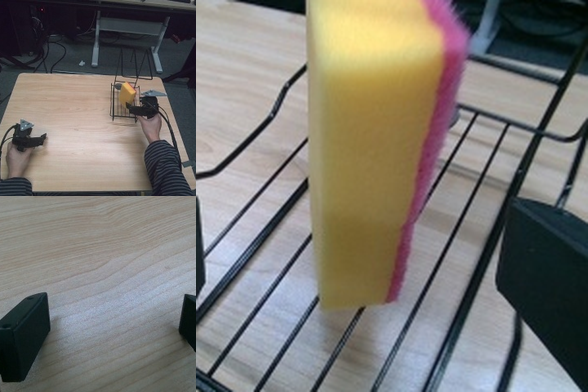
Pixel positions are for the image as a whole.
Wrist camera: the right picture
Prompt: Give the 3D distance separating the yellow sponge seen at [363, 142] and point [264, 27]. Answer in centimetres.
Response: 31 centimetres

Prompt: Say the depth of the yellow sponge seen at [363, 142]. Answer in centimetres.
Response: 10 centimetres

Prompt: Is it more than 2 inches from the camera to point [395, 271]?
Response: Yes

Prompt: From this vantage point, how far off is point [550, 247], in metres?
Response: 0.09 metres

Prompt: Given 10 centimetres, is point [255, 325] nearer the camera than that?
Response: No

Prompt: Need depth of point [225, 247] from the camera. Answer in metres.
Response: 0.21 metres

